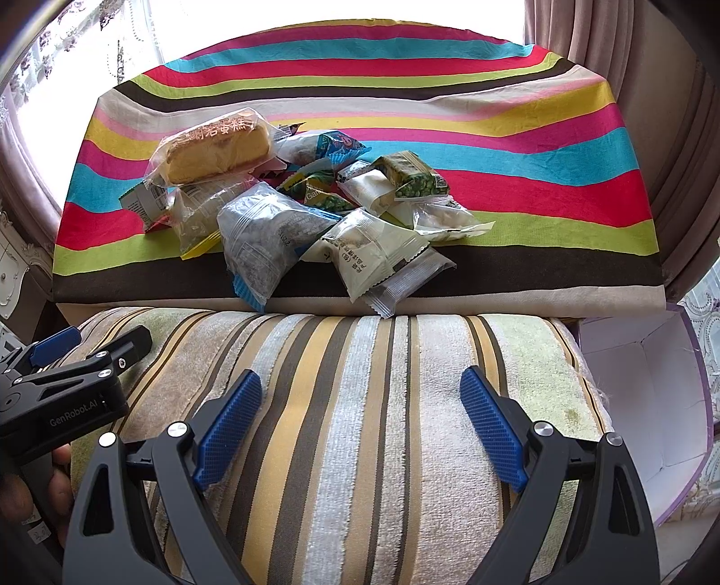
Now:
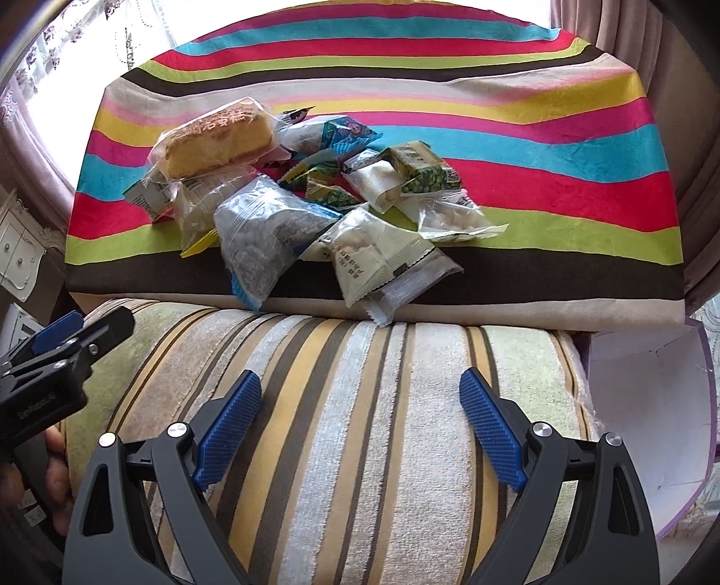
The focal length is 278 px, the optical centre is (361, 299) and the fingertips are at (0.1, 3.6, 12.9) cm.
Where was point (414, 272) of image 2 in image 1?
[412, 267]
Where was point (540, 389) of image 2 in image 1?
[542, 362]
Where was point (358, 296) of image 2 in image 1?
[361, 291]
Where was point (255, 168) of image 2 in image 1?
[253, 176]
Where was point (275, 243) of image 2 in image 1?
[278, 243]
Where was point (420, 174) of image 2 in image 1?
[412, 179]
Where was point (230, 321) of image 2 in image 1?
[233, 319]
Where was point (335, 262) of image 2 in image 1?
[338, 259]
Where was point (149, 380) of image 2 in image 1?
[154, 381]
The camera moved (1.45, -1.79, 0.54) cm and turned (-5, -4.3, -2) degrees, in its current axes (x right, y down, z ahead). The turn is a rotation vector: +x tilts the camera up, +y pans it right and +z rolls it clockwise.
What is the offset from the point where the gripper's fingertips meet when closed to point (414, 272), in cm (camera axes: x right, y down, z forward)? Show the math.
Match in image 1: (412, 267)
Lens distortion: small
Without the rotation = (412, 267) rotated by (5, 4.3, 2) degrees = (436, 244)
Shift in y = 244 − 272 = -28 px
Pixels from centre = 244 − 299 = -55 px
Depth = (focal length × move down − pixels from centre × move ahead) / shift = (278 × (-1.79) − (-55) × 0.54) / (-28) = (-497.62 − (-29.7)) / (-28) = -467.92 / (-28) = 16.7 cm
Right of the camera = (x − centre x) × depth / focal length = (414 − 361) × 16.7 / 278 = 3.2 cm
Down from the camera = (y − centre y) × depth / focal length = (272 − 299) × 16.7 / 278 = -1.6 cm
From the fingertips = (right, down, depth) − fingertips = (3.2, -1.6, 16.7) − (0.1, 3.6, 12.9) = (3.1, -5.2, 3.8) cm
Would closing now pinch that exact spot? no
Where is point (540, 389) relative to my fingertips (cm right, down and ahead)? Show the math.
Match in image 1: (542, 362)
Lens distortion: too large to triangulate
Depth by eye ≈ 11.0 cm
Right of the camera ≈ 8.8 cm
Down from the camera ≈ 4.5 cm
From the fingertips = (right, down, depth) − fingertips = (8.8, 4.5, 11.0) − (0.1, 3.6, 12.9) = (8.7, 0.9, -1.9) cm
Would closing now pinch that exact spot? no
